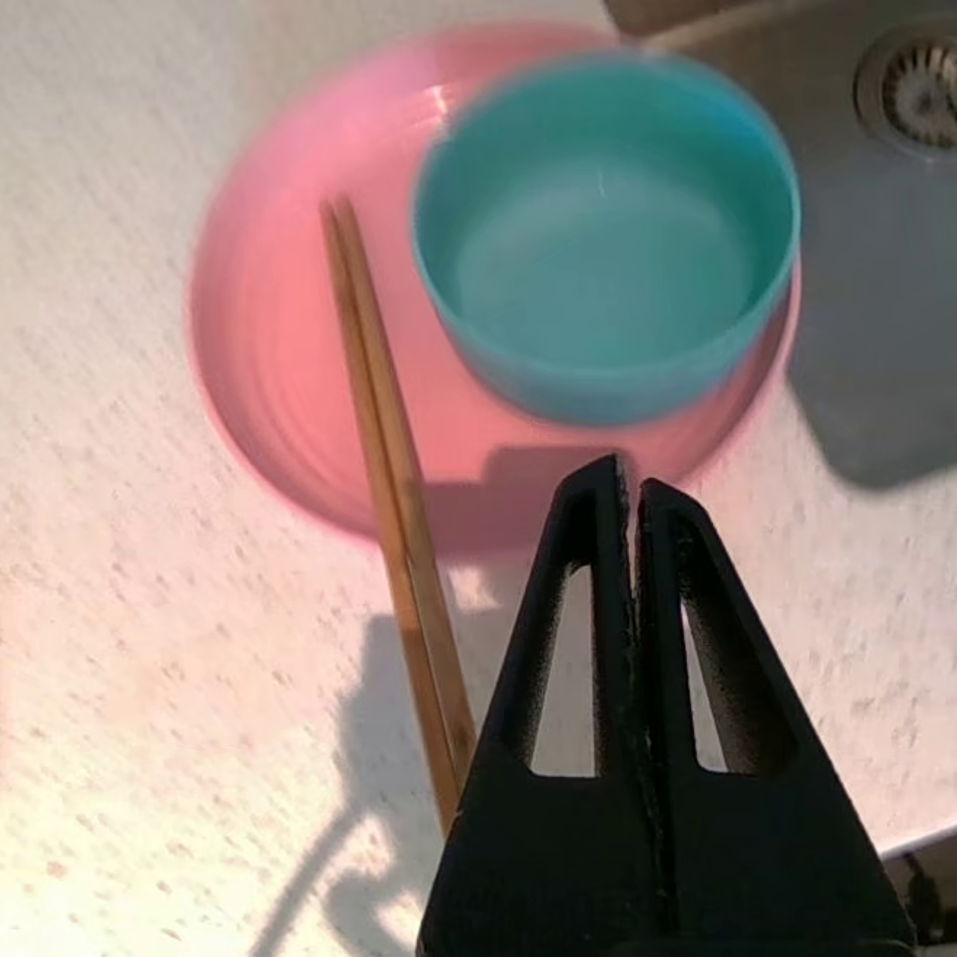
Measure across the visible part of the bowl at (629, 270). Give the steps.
True span ≈ 12.1 cm
Edge pixels: (536, 68), (690, 402)
Span in pixels = √((690 - 536)² + (402 - 68)²) = 368 px
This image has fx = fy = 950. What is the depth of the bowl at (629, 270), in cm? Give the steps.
Depth = focal length × true span / span in pixels = 950 × 12.1 / 368 = 31.2 cm
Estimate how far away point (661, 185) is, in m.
0.325
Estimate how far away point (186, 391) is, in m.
0.341
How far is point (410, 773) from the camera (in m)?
0.296
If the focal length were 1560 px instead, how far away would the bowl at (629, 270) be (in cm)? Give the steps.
Depth = focal length × true span / span in pixels = 1560 × 12.1 / 368 = 51.3 cm
